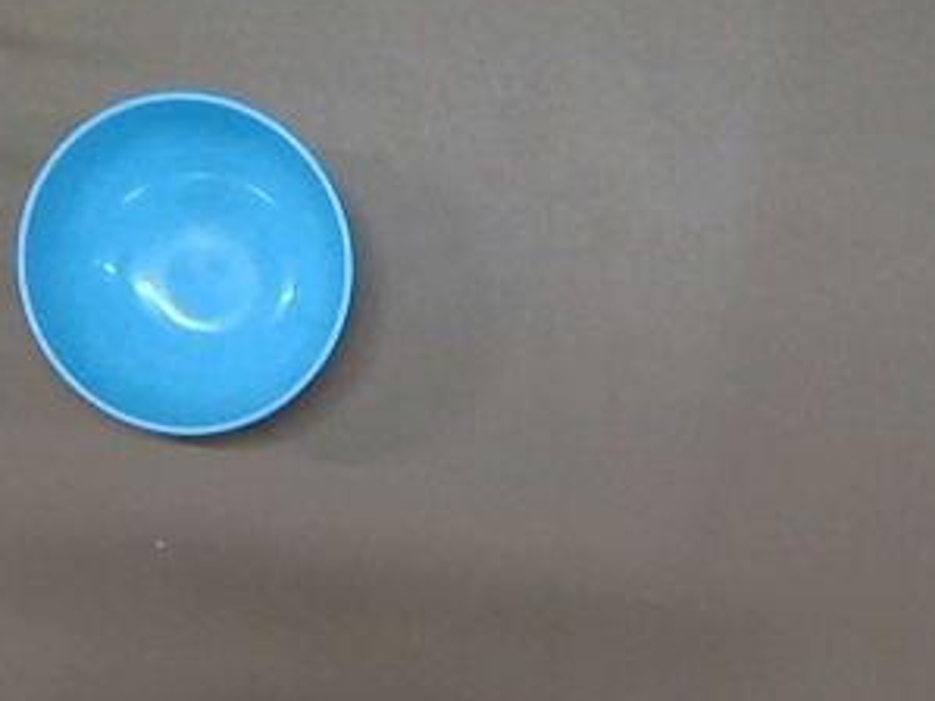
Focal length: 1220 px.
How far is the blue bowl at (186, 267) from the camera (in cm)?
48.6
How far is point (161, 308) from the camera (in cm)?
52.6
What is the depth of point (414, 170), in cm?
52.8
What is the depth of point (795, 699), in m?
0.56
